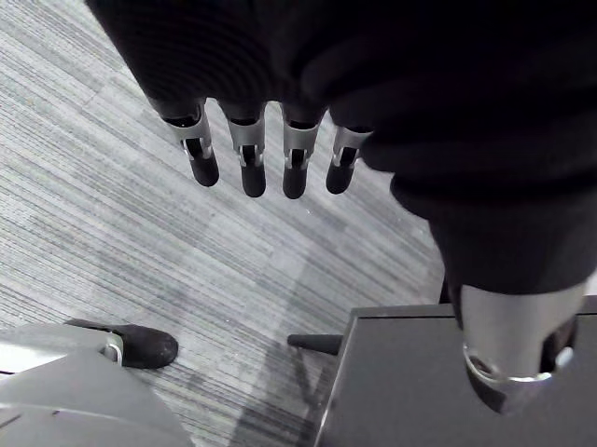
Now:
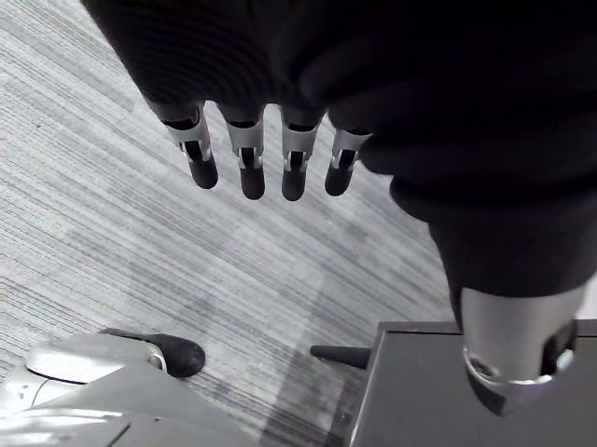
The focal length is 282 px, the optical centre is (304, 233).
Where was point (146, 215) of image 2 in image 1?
[115, 201]
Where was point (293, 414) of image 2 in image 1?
[269, 403]
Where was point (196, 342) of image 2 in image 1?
[169, 332]
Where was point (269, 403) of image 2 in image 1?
[244, 393]
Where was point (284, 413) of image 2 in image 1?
[260, 402]
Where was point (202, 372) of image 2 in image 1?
[175, 363]
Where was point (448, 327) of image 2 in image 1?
[419, 310]
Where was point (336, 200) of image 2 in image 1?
[315, 190]
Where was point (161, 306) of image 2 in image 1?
[132, 296]
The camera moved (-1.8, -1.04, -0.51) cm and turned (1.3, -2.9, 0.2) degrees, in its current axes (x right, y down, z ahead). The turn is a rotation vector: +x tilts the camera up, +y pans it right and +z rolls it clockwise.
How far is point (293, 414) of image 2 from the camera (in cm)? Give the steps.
Match in image 1: (269, 403)
Lens distortion: small
Without the rotation = (269, 403) rotated by (-1.3, 2.9, -0.2) degrees = (284, 411)
Disparity in x = 284 − 293 = -9 px, too small to triangulate
Depth by eye ≈ 57.7 cm
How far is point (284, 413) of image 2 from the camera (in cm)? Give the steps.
Match in image 1: (260, 402)
Lens distortion: small
Without the rotation = (260, 402) rotated by (-1.3, 2.9, -0.2) degrees = (275, 410)
Disparity in x = 275 − 284 = -9 px, too small to triangulate
Depth by eye ≈ 57.1 cm
